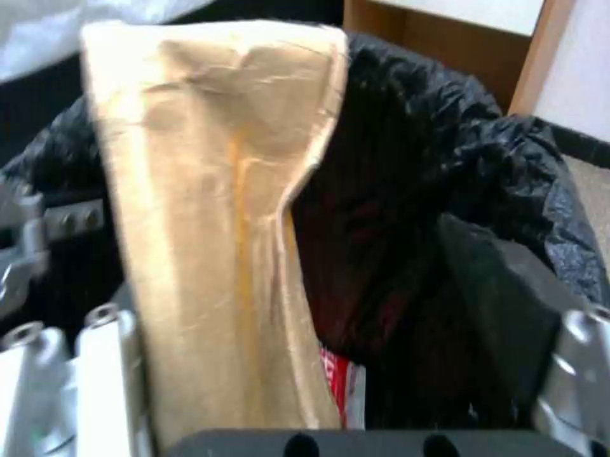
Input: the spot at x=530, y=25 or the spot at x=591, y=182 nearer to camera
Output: The spot at x=530, y=25
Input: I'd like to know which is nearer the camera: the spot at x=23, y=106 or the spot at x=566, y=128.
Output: The spot at x=23, y=106
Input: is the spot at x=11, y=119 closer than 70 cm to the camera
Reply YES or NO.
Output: YES
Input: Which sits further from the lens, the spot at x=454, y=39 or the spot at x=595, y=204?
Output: The spot at x=454, y=39
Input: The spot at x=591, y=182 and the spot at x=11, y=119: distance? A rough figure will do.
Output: 110 cm
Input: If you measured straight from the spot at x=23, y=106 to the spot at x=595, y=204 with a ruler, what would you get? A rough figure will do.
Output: 104 cm
